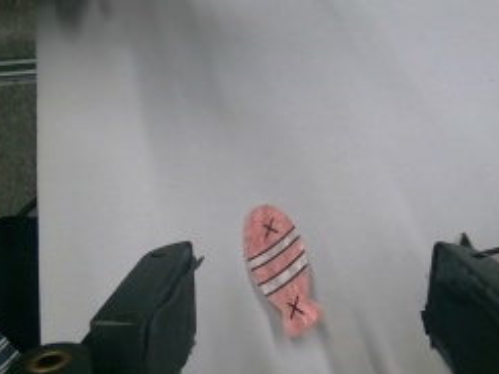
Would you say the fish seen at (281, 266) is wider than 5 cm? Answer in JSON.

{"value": false}

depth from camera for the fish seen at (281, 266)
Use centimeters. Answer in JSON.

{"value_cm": 16.8}

